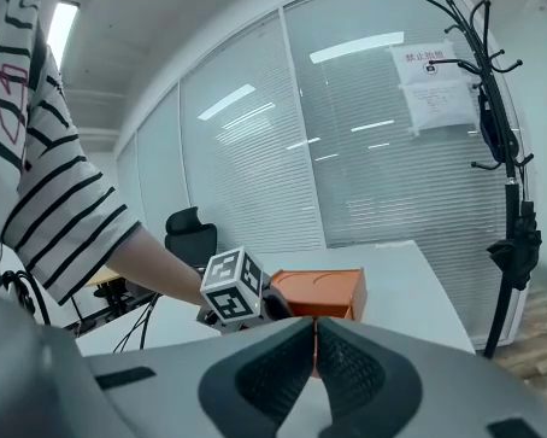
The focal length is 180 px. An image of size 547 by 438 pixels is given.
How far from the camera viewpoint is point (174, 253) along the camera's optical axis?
1.374m

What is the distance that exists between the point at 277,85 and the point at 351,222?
0.910m

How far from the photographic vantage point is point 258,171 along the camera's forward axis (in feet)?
3.647

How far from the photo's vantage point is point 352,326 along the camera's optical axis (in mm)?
83

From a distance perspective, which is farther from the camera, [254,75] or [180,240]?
[180,240]

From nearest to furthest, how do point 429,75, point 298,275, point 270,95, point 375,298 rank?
point 375,298 < point 298,275 < point 429,75 < point 270,95

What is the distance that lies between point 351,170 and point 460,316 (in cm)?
101.1

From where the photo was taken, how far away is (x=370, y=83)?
0.693 m

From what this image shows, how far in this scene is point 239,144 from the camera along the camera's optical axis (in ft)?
3.826

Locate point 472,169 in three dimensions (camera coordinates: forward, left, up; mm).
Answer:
(495, -864, 238)

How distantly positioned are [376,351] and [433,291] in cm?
43.2

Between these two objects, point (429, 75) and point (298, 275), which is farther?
point (429, 75)

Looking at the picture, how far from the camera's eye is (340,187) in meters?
0.865

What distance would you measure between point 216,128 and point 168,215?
1.044 metres

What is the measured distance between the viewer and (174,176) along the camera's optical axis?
164.6 cm

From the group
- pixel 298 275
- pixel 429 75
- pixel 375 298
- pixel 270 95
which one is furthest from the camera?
pixel 270 95

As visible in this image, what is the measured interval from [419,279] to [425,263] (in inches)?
4.50

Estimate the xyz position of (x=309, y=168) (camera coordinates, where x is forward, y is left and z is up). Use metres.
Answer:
(0.921, -0.179, 0.266)

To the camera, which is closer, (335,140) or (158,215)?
(335,140)

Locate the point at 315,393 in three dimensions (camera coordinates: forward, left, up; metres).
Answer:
(0.202, -0.048, -0.261)

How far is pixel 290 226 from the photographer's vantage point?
3.420 ft

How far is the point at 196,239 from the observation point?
130.4cm

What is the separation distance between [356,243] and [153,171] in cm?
213.3
